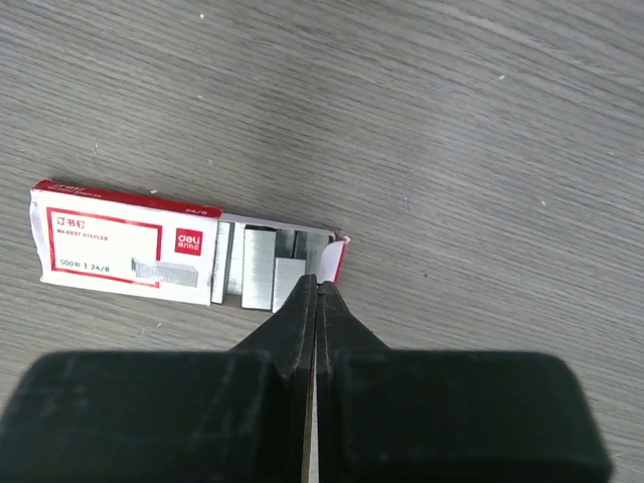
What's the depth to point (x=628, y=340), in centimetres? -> 18.5 cm
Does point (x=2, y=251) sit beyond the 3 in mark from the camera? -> yes
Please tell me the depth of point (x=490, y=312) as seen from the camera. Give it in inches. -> 7.0 in
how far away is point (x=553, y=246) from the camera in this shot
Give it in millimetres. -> 166 mm
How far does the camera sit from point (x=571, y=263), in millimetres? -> 169 mm
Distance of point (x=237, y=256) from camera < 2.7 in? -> no
